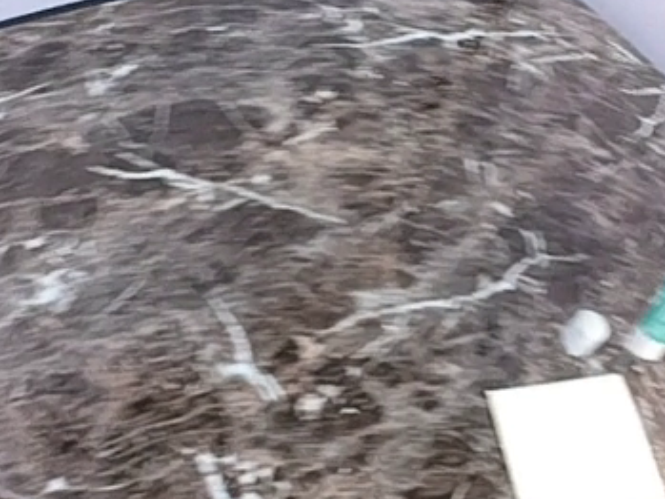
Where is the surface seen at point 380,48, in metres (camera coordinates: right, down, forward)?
(0.042, -0.178, 0.561)

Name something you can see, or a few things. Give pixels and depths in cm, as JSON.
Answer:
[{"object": "glue stick", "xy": [662, 317], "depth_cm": 31.4}]

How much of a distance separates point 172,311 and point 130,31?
25.4cm

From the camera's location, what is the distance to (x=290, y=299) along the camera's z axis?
39.1cm

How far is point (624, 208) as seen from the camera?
20.73 inches

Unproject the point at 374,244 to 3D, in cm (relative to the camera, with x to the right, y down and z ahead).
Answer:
(2.8, -0.3, 43.2)

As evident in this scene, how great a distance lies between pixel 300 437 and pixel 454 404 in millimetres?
97

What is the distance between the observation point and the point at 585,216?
0.508 meters

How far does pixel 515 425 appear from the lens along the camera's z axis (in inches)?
14.86

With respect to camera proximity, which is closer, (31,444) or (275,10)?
(31,444)

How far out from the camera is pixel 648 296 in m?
0.475

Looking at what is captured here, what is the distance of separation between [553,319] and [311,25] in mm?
323

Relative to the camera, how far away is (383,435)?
356 millimetres

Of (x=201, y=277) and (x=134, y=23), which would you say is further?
(x=134, y=23)

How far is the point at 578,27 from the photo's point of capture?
701mm

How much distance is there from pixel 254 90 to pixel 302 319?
7.71 inches

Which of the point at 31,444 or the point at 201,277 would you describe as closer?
the point at 31,444

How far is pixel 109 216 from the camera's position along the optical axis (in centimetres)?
39.0
